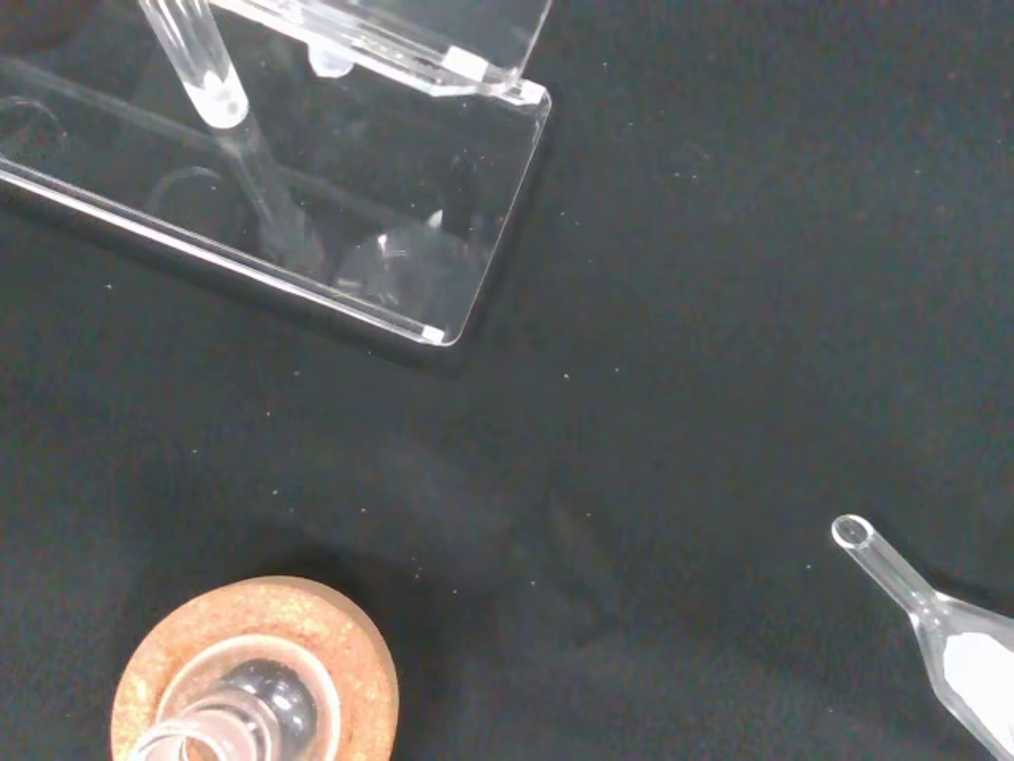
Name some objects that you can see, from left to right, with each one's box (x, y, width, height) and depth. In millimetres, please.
clear acrylic stand: [0, 0, 551, 346]; 322 mm
clear weighing funnel: [127, 634, 215, 127]; 247 mm
clear weighing funnel: [832, 515, 182, 246]; 305 mm

